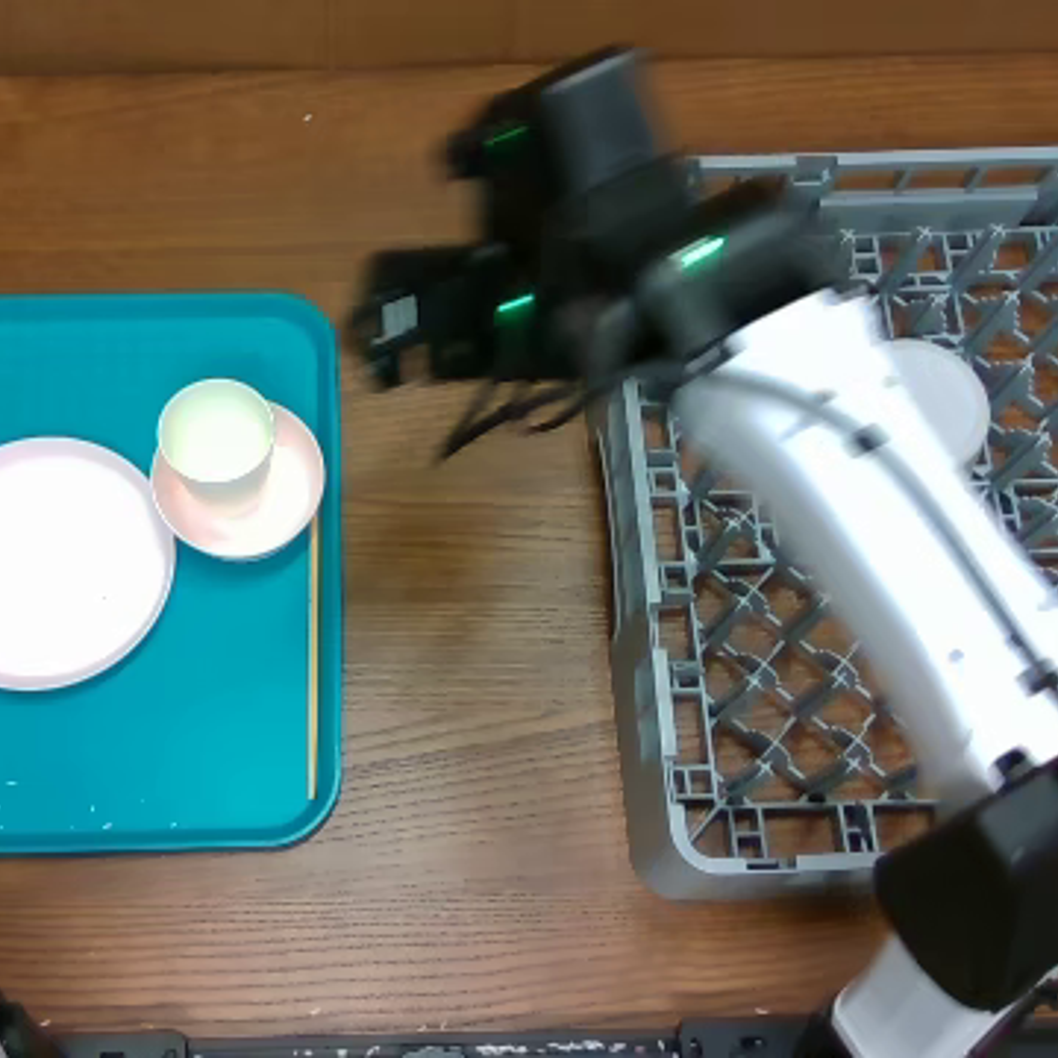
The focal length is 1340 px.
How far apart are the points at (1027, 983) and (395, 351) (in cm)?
38.3
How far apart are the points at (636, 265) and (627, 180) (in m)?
0.064
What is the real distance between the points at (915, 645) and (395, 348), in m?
0.297
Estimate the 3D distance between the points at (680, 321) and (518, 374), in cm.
18.4
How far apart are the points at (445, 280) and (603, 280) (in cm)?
13.8
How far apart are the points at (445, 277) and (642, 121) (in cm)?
13.5
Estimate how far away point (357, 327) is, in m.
0.717
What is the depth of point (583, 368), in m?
0.688
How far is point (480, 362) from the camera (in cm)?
65.9
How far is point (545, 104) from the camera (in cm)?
54.6
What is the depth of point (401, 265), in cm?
66.0
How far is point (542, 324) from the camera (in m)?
0.621
